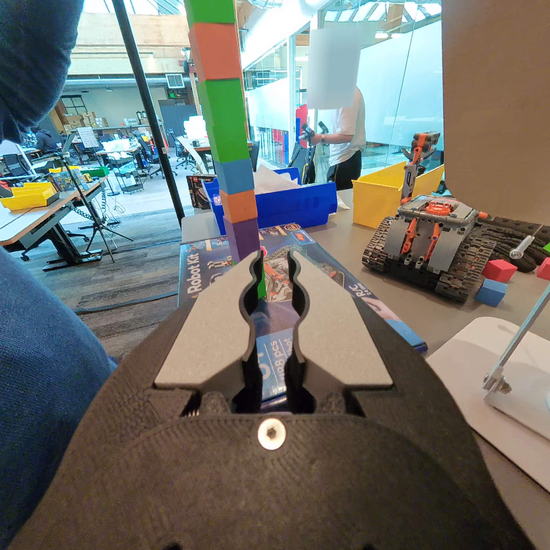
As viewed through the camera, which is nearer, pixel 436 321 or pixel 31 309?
pixel 31 309

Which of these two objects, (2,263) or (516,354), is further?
(516,354)

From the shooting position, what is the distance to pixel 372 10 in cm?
250.8

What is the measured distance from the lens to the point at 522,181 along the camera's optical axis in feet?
0.560

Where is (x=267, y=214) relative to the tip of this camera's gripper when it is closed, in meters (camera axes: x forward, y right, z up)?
(0.359, -0.016, 0.119)

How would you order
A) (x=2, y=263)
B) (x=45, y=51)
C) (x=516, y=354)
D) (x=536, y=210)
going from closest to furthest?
1. (x=536, y=210)
2. (x=2, y=263)
3. (x=516, y=354)
4. (x=45, y=51)

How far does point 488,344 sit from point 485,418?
9.8 centimetres

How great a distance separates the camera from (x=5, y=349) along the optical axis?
189 mm

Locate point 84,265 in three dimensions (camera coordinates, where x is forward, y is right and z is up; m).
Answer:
(2.628, -2.168, 0.113)

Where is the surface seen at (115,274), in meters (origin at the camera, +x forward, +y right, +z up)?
(2.424, -1.678, 0.005)

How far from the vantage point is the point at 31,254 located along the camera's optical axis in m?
2.871

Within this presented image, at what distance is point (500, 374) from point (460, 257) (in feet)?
0.556

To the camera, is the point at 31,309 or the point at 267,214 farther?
the point at 267,214

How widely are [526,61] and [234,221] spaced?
192mm

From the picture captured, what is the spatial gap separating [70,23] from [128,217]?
4.112 meters

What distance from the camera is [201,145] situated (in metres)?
2.624

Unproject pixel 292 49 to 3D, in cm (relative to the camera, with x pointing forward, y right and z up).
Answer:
(415.6, 30.7, 405.8)

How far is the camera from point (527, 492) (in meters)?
0.168

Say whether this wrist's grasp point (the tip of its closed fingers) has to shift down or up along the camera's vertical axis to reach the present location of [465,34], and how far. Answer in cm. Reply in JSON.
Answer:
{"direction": "up", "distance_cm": 10.3}

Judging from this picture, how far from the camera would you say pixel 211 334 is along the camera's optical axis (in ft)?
0.254

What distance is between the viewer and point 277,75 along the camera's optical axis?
4981 mm

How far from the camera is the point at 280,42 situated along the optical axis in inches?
173.56

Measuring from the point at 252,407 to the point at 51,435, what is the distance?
0.196m

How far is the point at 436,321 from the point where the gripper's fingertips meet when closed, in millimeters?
273

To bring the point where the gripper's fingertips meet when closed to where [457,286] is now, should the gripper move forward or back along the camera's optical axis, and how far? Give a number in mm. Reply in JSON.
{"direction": "forward", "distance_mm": 162}

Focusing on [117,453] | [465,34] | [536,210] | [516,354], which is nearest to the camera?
[117,453]

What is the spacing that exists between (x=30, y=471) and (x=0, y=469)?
2.8 centimetres
